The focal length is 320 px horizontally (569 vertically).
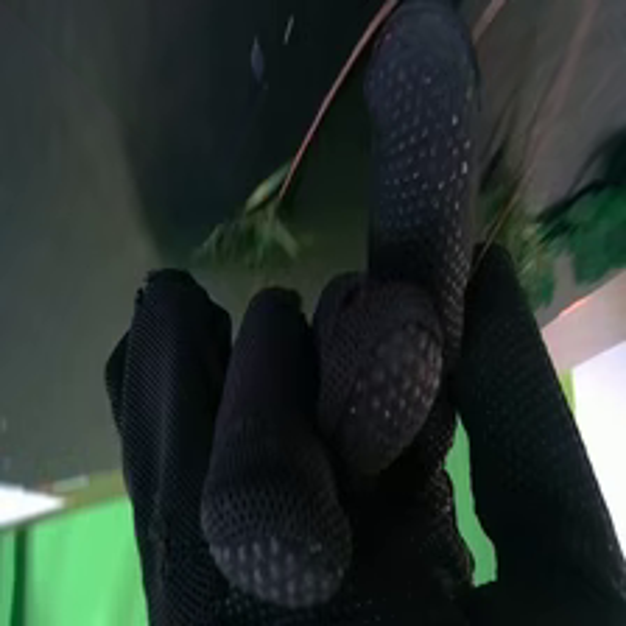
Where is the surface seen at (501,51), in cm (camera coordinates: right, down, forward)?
(4.7, -3.7, 8.0)

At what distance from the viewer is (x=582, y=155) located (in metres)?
0.11

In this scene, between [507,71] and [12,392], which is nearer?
[507,71]

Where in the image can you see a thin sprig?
(258, 236)

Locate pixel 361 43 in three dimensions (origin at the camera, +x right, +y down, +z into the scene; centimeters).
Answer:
(1.1, -3.5, 7.3)

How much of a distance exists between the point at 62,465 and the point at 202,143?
0.23 m

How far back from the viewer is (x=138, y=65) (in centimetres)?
6.6

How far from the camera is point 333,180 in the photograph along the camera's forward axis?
0.328 ft

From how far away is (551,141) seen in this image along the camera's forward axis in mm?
104

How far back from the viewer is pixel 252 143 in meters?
0.09

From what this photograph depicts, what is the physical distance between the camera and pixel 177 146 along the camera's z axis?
0.08 meters

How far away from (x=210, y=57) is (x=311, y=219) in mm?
48

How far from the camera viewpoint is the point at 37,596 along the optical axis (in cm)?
104.4

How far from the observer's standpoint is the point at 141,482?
0.07 meters

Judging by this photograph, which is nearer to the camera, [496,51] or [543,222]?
[496,51]

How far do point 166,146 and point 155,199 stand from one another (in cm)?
1.5

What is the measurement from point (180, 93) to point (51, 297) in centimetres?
7.5
